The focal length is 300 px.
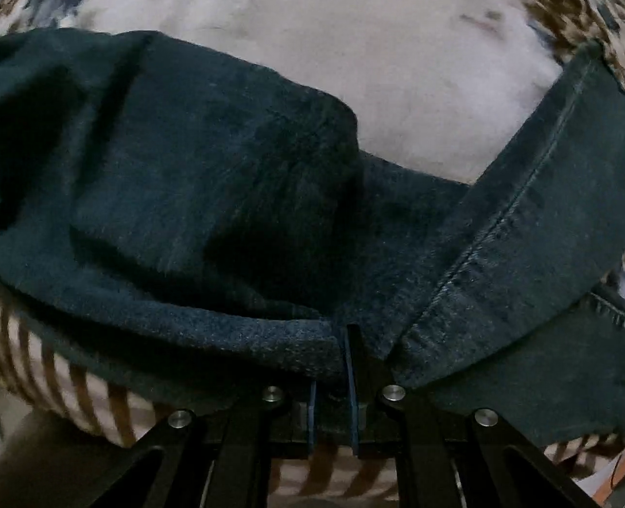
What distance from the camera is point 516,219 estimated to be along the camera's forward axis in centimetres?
11.2

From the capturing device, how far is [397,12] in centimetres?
15.1

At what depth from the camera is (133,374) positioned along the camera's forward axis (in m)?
0.112

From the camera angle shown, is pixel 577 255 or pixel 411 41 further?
pixel 411 41

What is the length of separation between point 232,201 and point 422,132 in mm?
127

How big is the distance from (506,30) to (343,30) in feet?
0.426

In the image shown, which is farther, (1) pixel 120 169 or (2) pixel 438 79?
(2) pixel 438 79

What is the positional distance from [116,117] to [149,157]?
3.8 cm

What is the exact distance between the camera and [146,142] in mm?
126

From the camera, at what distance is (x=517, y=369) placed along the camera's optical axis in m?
0.127

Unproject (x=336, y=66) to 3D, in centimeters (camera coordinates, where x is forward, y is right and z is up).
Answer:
(15.9, 1.3, 11.6)

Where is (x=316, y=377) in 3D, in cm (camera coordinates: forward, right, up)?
(9.6, 0.1, -4.2)

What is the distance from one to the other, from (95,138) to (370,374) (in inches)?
6.66

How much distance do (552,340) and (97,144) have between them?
0.904 ft

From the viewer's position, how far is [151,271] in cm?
11.7

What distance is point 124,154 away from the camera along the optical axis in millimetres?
124

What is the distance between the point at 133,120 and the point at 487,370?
0.226 metres

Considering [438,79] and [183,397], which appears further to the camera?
[438,79]

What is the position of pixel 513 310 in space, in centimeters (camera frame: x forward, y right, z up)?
(11.6, 9.4, -2.7)

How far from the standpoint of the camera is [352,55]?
159 mm

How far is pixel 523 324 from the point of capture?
4.61 inches
